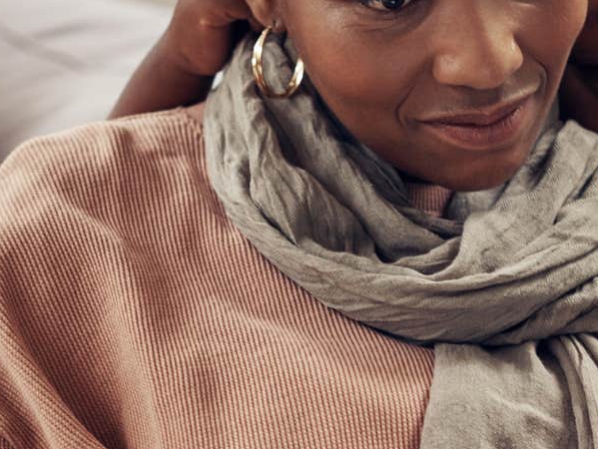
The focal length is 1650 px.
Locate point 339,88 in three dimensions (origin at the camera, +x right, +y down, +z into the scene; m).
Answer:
(0.02, -0.08, 0.95)

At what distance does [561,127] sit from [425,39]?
0.54ft

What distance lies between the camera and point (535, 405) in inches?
37.0

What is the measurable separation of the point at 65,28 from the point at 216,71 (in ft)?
2.80

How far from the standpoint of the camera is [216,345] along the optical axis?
953 mm

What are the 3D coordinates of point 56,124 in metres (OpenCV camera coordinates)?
(-0.23, -0.10, 1.65)

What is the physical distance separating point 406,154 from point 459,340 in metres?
0.12

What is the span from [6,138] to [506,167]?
846 millimetres

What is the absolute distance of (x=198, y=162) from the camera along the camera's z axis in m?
1.03

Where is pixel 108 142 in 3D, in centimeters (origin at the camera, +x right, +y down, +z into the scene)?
(-11, -5, 102)

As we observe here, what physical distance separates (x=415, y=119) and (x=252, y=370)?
0.17 metres

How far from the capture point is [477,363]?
37.3 inches

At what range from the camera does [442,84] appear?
93 centimetres

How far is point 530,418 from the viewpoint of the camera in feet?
3.05

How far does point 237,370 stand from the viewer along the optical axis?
0.95m

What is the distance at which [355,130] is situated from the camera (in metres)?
0.99

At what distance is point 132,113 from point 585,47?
321mm

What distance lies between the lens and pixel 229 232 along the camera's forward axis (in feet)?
3.26
